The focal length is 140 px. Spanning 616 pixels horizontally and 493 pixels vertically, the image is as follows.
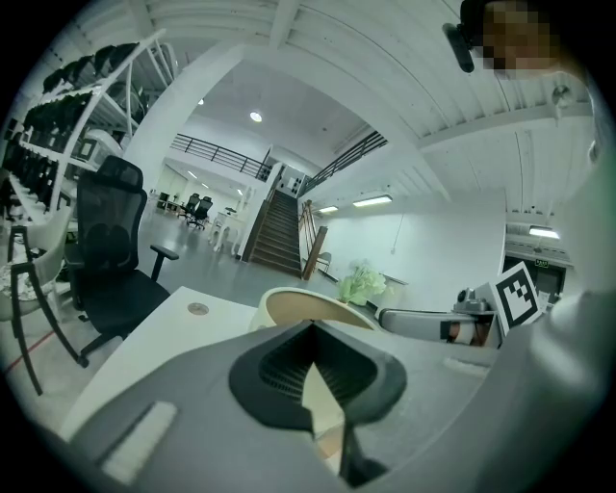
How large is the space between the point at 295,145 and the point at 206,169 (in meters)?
3.281

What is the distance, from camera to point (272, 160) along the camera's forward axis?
508.3 cm

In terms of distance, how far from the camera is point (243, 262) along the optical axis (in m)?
2.602

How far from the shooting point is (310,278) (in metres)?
3.278

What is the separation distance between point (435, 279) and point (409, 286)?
0.449 meters

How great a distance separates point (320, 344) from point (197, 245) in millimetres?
3108

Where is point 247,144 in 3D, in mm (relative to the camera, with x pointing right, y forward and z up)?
(-2314, 4500, 3873)

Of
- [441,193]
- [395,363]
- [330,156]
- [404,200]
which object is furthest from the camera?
[330,156]

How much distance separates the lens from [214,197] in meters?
4.309

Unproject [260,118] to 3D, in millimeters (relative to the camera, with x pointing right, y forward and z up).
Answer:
(-1685, 3822, 4414)

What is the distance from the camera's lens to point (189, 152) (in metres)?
3.561

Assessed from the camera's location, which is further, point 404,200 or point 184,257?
point 404,200

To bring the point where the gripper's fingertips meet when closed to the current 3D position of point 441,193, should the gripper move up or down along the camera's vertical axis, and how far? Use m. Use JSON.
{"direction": "up", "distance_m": 1.045}

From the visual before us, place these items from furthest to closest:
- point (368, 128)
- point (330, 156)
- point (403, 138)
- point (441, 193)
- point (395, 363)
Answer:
1. point (330, 156)
2. point (368, 128)
3. point (441, 193)
4. point (403, 138)
5. point (395, 363)

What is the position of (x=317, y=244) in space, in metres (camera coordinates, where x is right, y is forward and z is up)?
(0.148, 3.006, 0.096)

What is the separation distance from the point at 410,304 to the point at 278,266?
2573 millimetres

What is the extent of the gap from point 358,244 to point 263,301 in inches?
139.61

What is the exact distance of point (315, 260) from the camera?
3.040 m

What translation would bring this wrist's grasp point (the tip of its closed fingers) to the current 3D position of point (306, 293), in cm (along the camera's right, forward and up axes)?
(-1.4, 14.6, -2.7)

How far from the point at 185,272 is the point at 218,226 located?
1.551 metres

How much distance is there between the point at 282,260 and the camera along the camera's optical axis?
3.192m

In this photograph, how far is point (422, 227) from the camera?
2243 mm

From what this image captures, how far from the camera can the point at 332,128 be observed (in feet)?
12.744

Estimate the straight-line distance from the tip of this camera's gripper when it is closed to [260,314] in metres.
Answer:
0.071

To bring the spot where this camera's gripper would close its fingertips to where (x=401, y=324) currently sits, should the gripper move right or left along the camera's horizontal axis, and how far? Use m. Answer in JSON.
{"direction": "right", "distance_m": 0.092}

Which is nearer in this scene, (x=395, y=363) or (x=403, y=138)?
(x=395, y=363)
